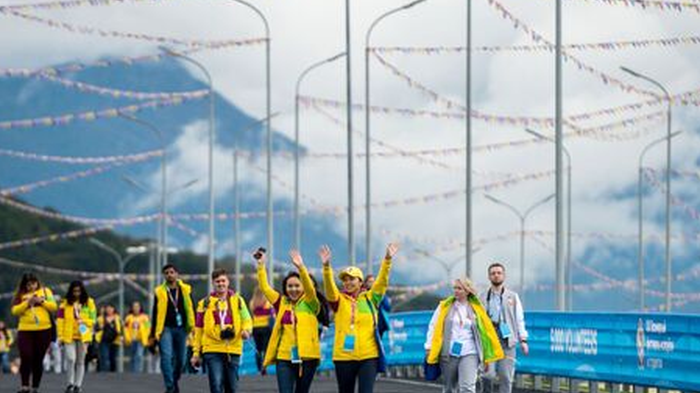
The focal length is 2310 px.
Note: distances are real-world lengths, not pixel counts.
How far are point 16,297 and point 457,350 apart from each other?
8929 mm

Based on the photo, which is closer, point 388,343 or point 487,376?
point 487,376

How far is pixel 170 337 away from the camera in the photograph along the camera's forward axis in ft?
102

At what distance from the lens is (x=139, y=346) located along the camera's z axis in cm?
5184

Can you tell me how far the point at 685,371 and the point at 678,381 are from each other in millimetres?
155

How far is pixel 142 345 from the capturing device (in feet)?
168

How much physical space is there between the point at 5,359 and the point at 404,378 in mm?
21945

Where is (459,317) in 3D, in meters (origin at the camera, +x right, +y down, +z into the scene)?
(1.11, 1.23, 23.62)

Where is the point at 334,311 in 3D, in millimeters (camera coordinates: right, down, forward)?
(-135, 995, 20063)

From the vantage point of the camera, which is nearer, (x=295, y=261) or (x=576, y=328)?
(x=295, y=261)

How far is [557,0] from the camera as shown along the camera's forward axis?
39.3 m

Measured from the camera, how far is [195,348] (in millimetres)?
24113

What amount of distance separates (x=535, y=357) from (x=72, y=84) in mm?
22452

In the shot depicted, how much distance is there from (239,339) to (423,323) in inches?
670

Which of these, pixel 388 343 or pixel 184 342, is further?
pixel 388 343

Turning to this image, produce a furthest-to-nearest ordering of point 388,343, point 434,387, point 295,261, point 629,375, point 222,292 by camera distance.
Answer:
point 388,343
point 434,387
point 629,375
point 222,292
point 295,261

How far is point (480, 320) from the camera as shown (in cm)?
2370

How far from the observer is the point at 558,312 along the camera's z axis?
32.4 metres

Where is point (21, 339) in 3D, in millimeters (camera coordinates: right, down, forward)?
(-4373, 1896, 30682)

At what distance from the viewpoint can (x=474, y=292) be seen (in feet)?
77.6

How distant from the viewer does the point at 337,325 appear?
20.0 metres

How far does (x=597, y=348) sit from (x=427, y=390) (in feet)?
11.4

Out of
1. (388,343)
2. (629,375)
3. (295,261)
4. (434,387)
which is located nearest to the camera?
(295,261)
